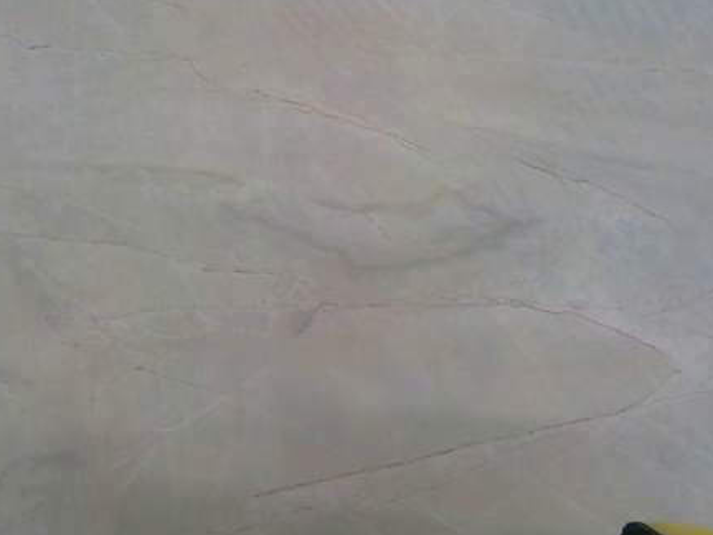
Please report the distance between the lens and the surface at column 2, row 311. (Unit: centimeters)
17.6
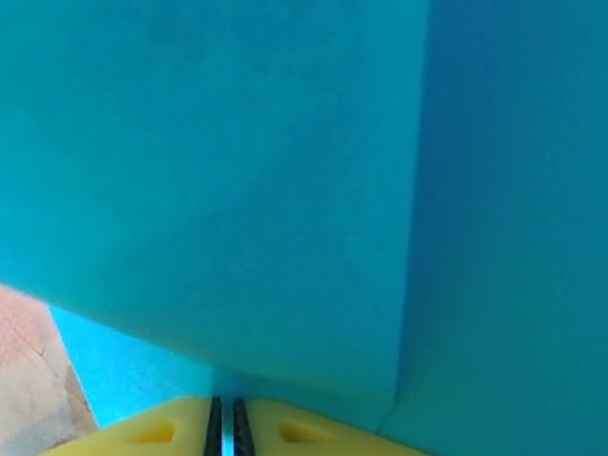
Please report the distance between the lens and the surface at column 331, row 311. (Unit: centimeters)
8.0
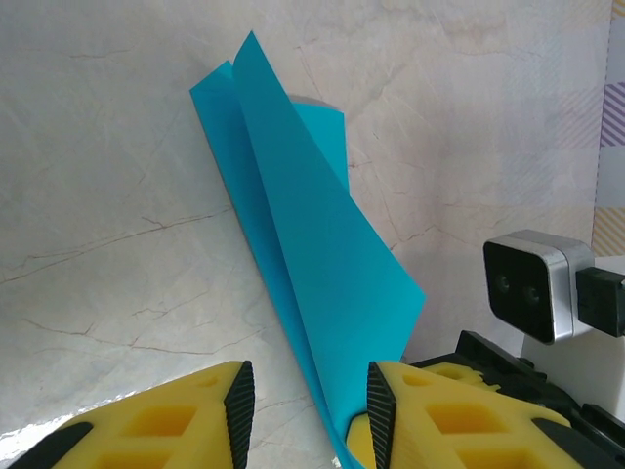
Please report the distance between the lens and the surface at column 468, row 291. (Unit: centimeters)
28.0
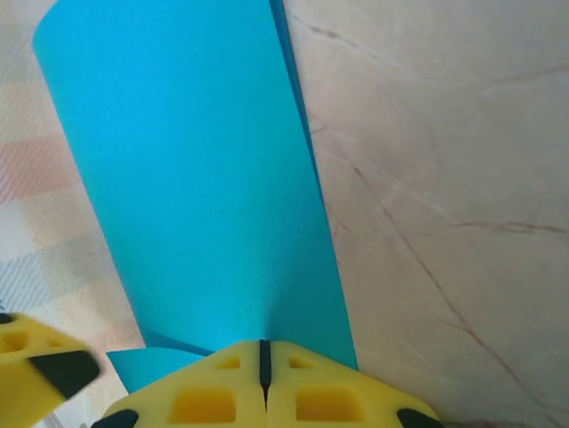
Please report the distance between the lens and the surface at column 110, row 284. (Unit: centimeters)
16.8
